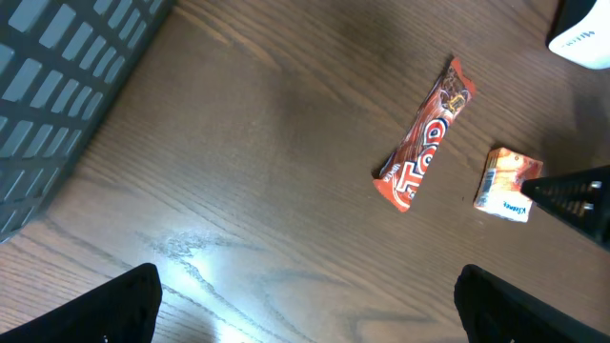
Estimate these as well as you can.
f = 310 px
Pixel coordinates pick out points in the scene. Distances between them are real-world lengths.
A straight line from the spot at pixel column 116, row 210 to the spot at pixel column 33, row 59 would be 179 mm long.
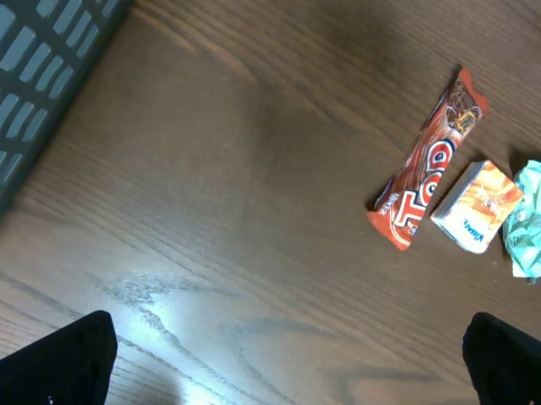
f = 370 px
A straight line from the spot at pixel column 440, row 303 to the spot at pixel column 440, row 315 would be 12 mm long.
